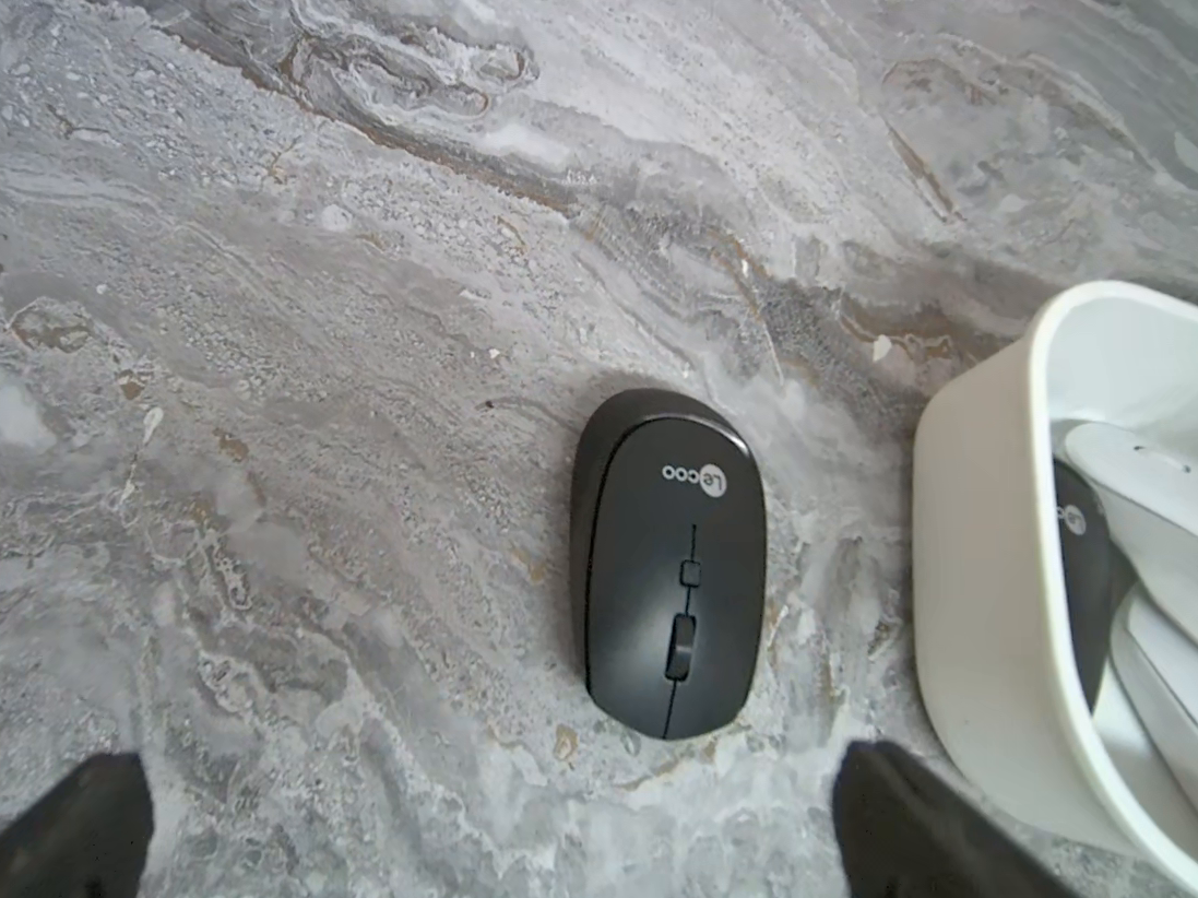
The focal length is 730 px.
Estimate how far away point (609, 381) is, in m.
0.255
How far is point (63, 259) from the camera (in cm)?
22.7
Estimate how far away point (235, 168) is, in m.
0.251
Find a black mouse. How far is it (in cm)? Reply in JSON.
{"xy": [666, 497], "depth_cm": 21.2}
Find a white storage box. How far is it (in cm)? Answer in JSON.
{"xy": [1125, 356], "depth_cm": 25.2}
